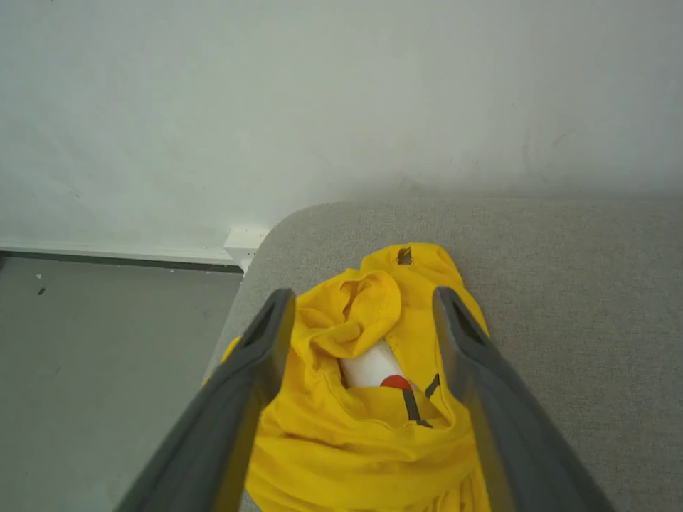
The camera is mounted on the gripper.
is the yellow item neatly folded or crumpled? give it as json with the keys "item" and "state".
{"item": "yellow item", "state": "crumpled"}

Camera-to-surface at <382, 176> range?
Looks like 19.8 inches.

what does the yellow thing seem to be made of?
it looks like it's made of soft fabric.

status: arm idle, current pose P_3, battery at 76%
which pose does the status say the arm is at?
the status says the arm is at pose P_3.

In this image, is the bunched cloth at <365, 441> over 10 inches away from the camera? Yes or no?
no

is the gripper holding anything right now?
it doesn't look like it's gripping anything, its fingers are apart with the yellow item between and below them.

